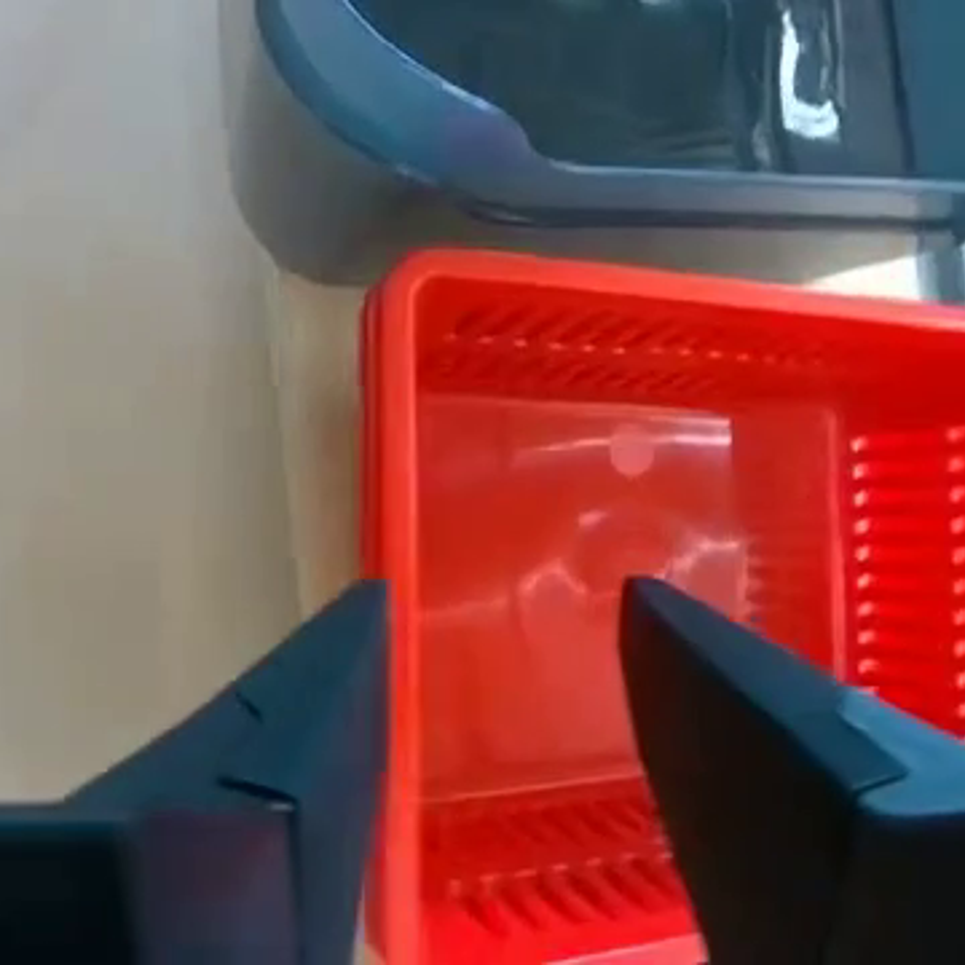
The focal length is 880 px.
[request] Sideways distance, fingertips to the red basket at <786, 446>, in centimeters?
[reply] right: 8.3 cm
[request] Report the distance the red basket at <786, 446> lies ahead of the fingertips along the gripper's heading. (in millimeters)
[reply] 137 mm
